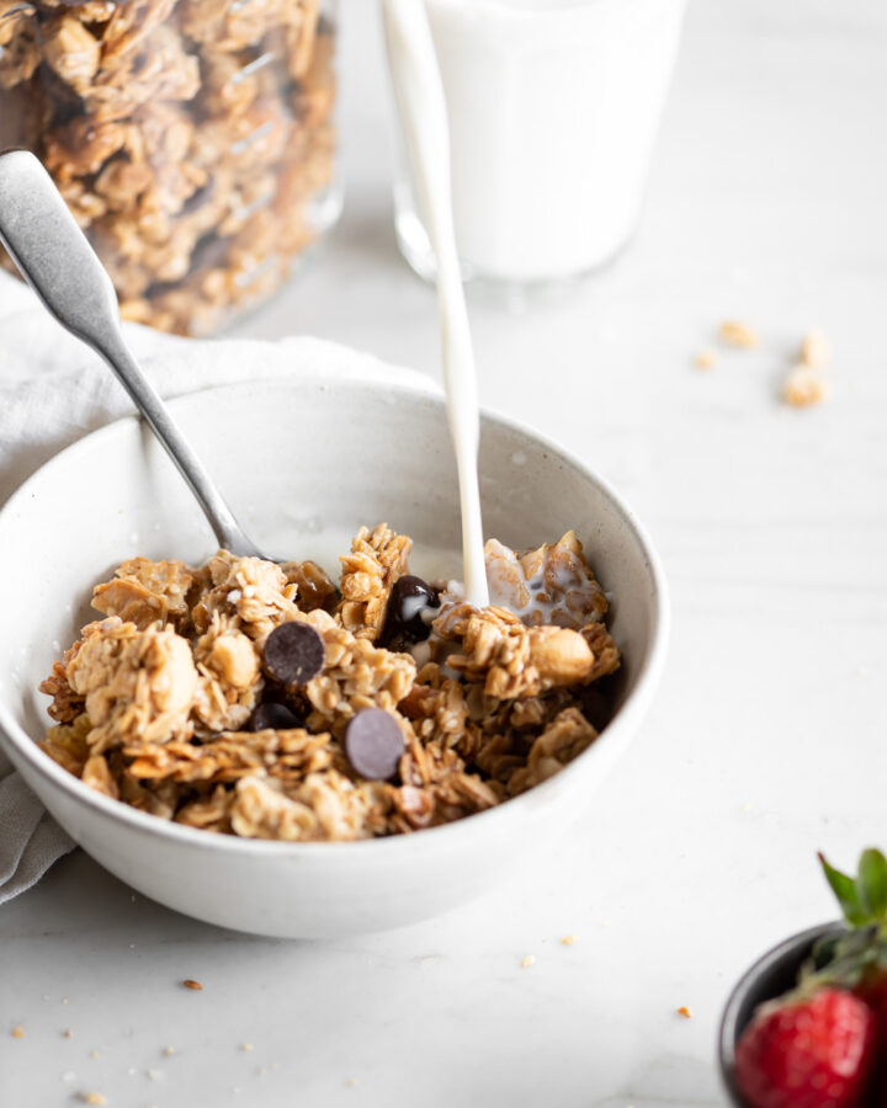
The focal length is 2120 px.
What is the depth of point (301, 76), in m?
0.54
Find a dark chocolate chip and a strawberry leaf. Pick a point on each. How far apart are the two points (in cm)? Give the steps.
Dark chocolate chip: at (373, 744), depth ≈ 39.5 cm
Strawberry leaf: at (845, 894), depth ≈ 36.8 cm
Gap across the image ≈ 8.6 cm
Depth gap = 39.5 - 36.8 = 2.7 cm
Distance = √(gap across the image² + depth gap²) = √(8.6² + 2.7²) = 9.0 cm
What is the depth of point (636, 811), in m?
0.45
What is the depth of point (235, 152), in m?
0.52
